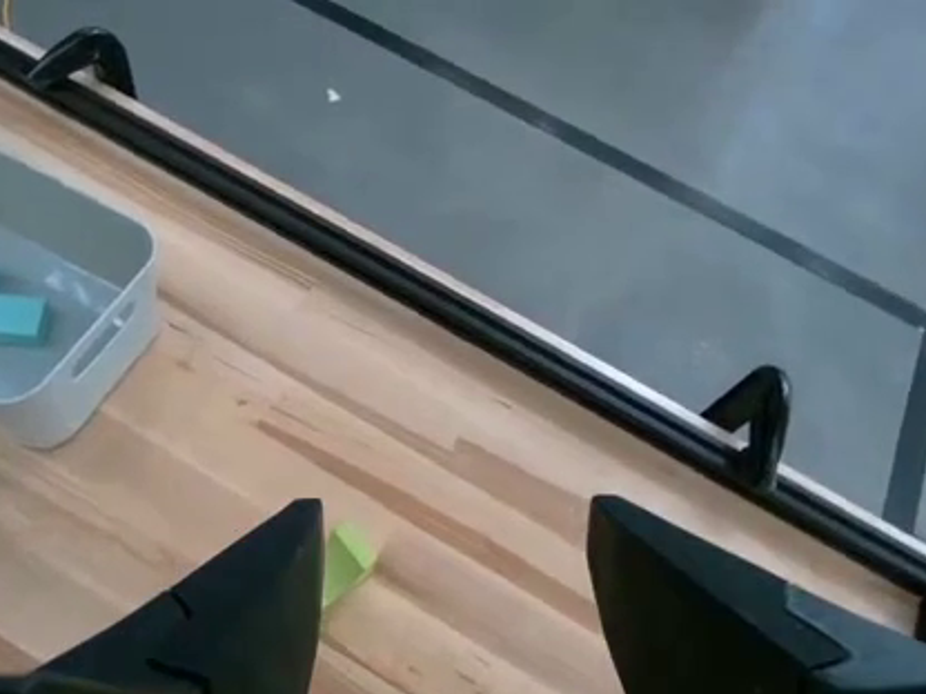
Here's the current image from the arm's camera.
Q: how much left or right till im lined up with the small green block at (x=350, y=557)
[centimetres] Roughly is fine. Count right as positive.
A: -4
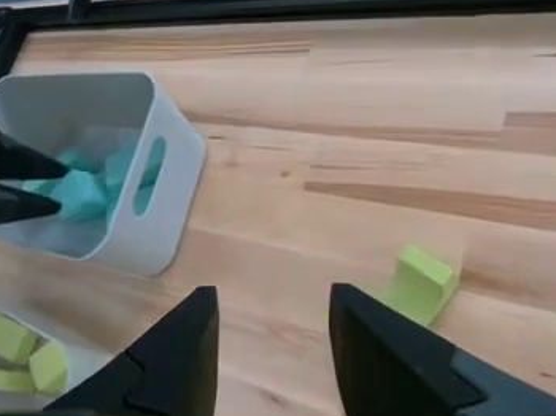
Q: how much left or right till im lined up with the lime green bar block at (x=3, y=335)
[centimetres] Roughly is fine. Use signs: + is right.
A: -20
